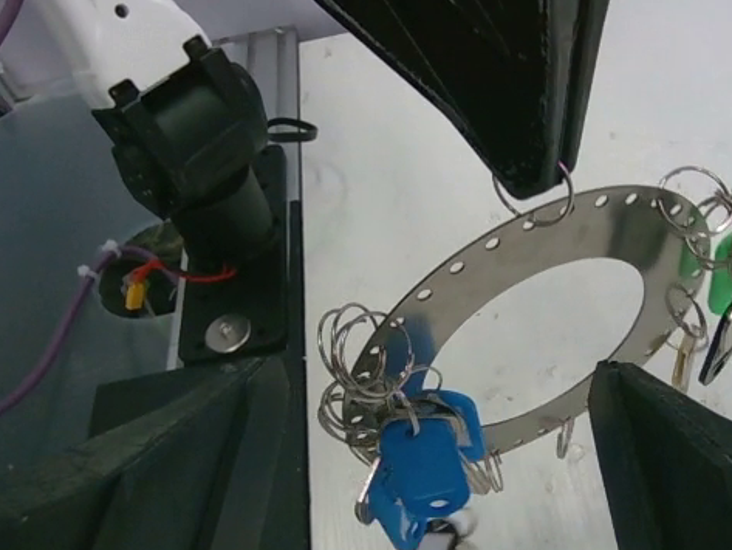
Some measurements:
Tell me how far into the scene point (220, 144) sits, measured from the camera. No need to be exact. 399 millimeters
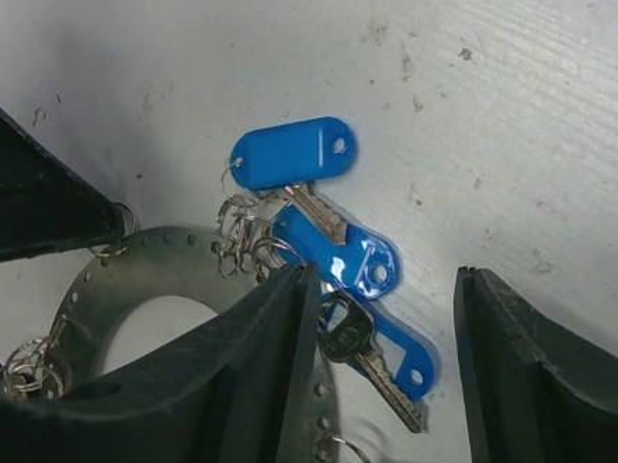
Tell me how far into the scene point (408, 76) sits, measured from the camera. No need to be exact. 199 millimeters
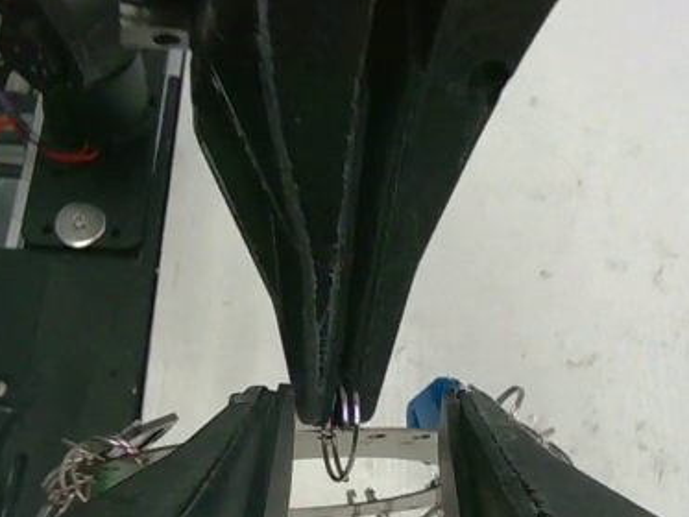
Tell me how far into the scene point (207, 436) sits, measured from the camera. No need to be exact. 116 millimeters
